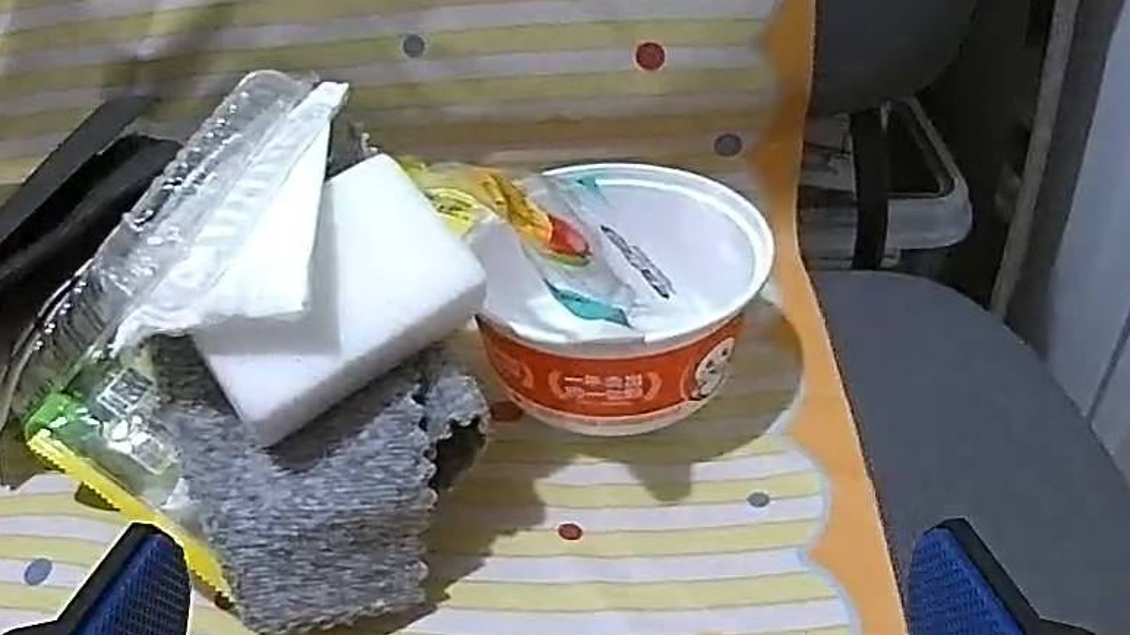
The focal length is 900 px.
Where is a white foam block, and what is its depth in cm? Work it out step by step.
Position in the image: (393, 280)
Edges: (211, 370), (442, 223)
Span in the image = sqrt((442 - 211)^2 + (370 - 223)^2) = 274 px
Real span ≈ 9.9 cm
Depth = focal length * real span / span in the image = 900 * 9.9 / 274 = 32.5 cm
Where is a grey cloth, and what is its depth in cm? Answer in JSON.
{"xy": [319, 524], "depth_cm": 29.8}
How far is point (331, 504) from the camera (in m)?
0.301
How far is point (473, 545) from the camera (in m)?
0.355
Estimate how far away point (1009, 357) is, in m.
0.406
